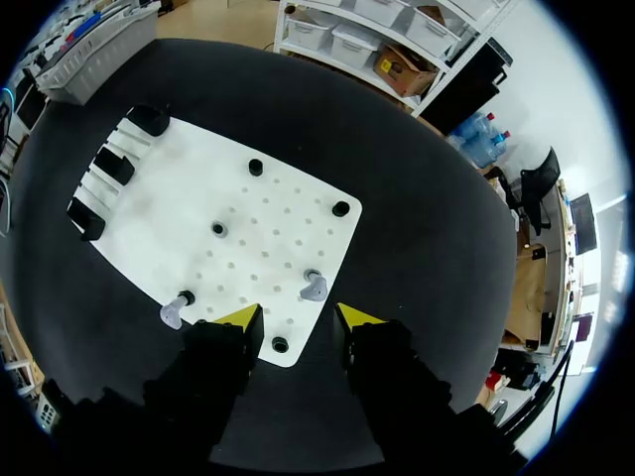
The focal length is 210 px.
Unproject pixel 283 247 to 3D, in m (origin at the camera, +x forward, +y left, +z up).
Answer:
(0.164, 0.017, -0.013)

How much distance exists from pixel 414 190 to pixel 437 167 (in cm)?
6.7

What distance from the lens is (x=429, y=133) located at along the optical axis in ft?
0.788

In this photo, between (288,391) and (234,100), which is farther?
(234,100)

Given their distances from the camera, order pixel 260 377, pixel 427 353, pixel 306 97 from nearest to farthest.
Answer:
pixel 260 377 < pixel 427 353 < pixel 306 97

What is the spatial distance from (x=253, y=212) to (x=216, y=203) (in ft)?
0.106

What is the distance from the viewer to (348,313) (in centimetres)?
9.8

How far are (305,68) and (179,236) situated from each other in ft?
0.849

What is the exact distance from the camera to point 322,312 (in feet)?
0.539

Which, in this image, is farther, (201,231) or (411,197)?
(411,197)

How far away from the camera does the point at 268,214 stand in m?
0.167

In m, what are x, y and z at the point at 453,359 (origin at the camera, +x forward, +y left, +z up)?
(0.181, -0.191, -0.165)

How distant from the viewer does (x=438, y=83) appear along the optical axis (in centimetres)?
91.9

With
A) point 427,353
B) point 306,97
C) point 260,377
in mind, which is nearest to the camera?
point 260,377

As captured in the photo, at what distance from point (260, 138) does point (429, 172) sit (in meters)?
0.201

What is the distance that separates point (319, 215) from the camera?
0.574 ft

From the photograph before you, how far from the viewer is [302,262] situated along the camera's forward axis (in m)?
0.165

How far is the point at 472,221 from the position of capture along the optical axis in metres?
0.226

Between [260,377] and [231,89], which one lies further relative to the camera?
[231,89]

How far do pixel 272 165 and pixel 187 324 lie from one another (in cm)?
15.6

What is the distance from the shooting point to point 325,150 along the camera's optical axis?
19.5 cm

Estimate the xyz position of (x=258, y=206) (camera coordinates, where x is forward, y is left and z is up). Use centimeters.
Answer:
(16.7, 3.8, 2.0)

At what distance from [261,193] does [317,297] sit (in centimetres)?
9.5
